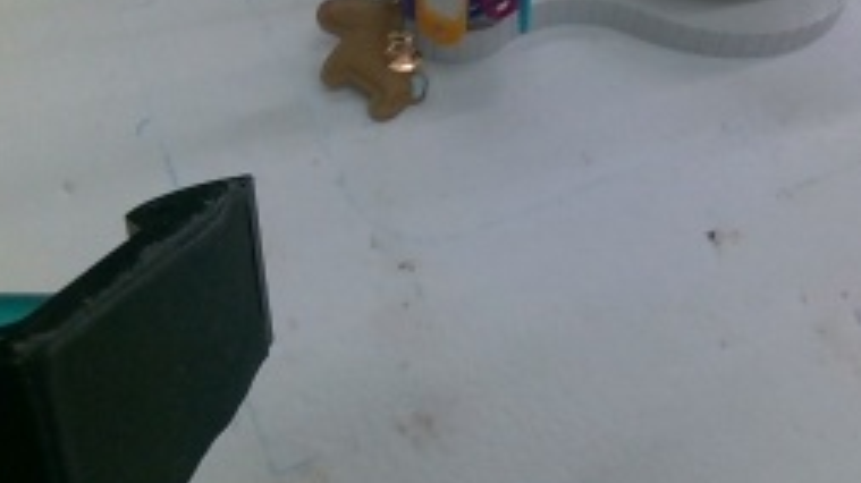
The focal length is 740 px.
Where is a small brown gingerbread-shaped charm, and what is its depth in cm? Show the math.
Location: (372, 62)
Endpoints: (320, 72), (410, 42)
Apparent size = √((410 − 320)² + (72 − 42)²) = 95 px
Actual size ≈ 3.8 cm
Depth = focal length × actual size / apparent size = 740 × 3.8 / 95 = 29.6 cm
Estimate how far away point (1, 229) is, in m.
0.242
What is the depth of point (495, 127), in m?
0.299
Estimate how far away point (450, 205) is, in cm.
27.2
